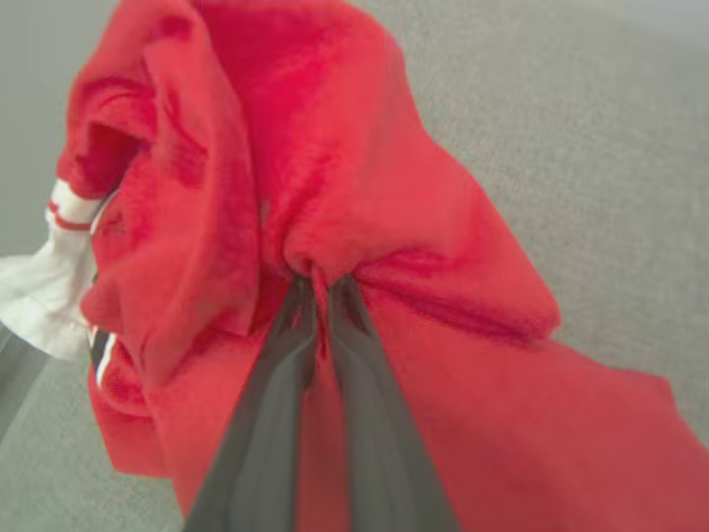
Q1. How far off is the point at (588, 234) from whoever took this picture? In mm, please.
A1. 177 millimetres

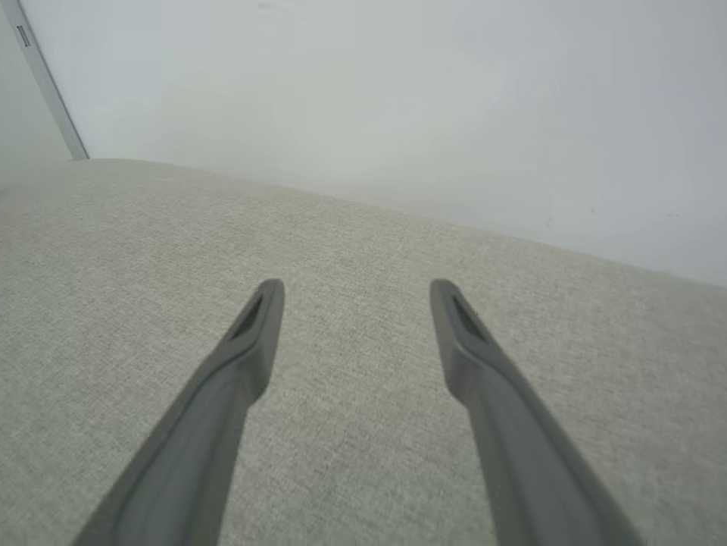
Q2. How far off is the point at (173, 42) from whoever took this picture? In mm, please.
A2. 538 millimetres

